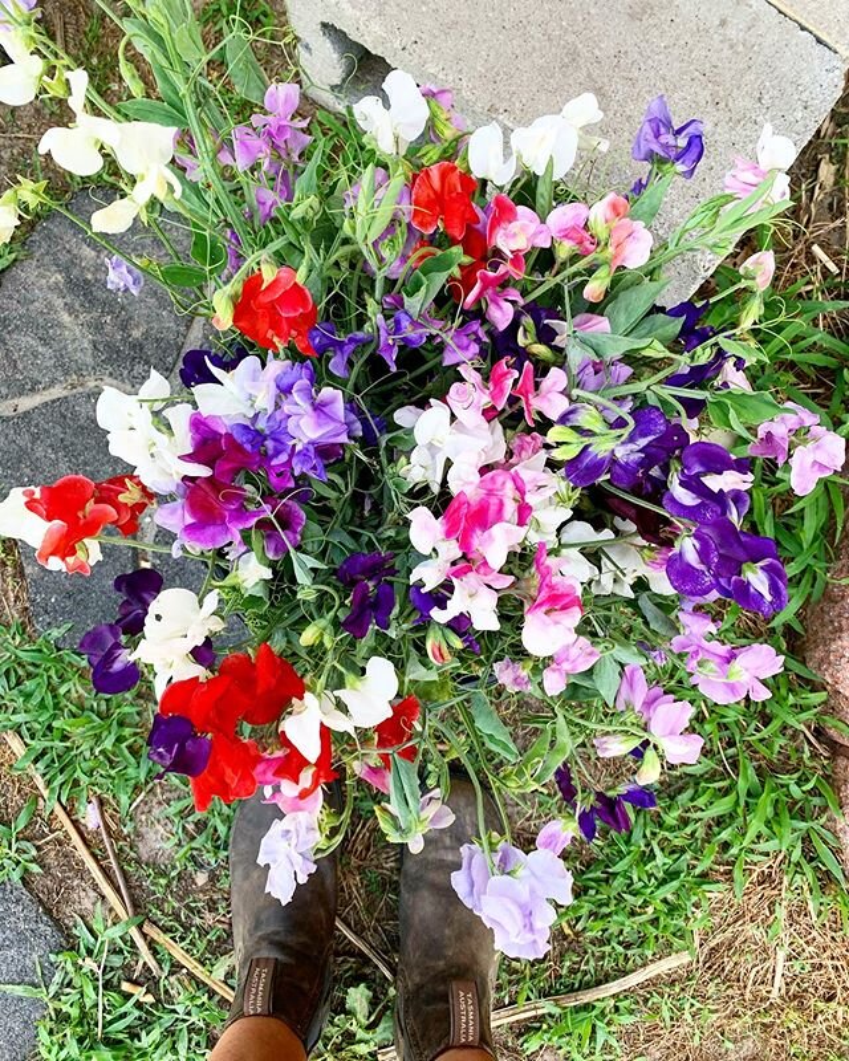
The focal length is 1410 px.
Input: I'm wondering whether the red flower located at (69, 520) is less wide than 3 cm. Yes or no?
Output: No.
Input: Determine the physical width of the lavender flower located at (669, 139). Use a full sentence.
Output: The true width of the lavender flower located at (669, 139) is 3.4 cm.
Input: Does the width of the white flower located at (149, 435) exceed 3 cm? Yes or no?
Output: Yes.
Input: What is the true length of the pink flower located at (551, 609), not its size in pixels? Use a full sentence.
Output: At its longest, the pink flower located at (551, 609) measures roughly 5.1 cm.
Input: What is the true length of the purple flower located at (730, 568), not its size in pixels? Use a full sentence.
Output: Along its longest axis, the purple flower located at (730, 568) measures 5.3 cm.
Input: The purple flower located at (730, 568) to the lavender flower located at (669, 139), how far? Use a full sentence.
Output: A straight line from the purple flower located at (730, 568) to the lavender flower located at (669, 139) would be 21.0 cm long.
